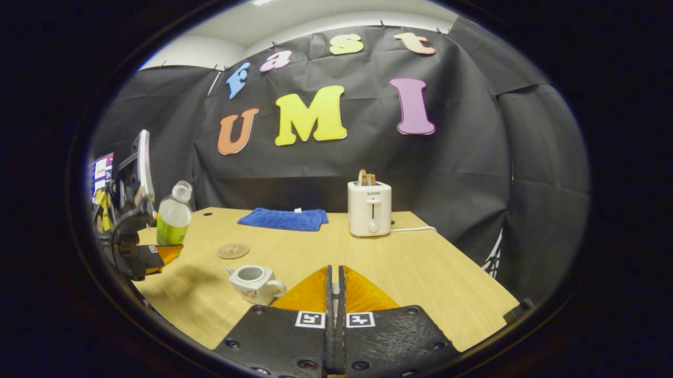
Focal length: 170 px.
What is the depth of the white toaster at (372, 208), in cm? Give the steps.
Actual size ≈ 12.8 cm
Edges: (348, 208), (390, 208)
Size in pixels = 390 − 348 = 42 px
Distance from the camera = focal length × actual size ÷ size in pixels = 170 × 12.8 ÷ 42 = 51.8 cm
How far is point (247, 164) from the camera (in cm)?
87.9
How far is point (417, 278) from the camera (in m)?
0.27
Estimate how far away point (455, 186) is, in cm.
63.1
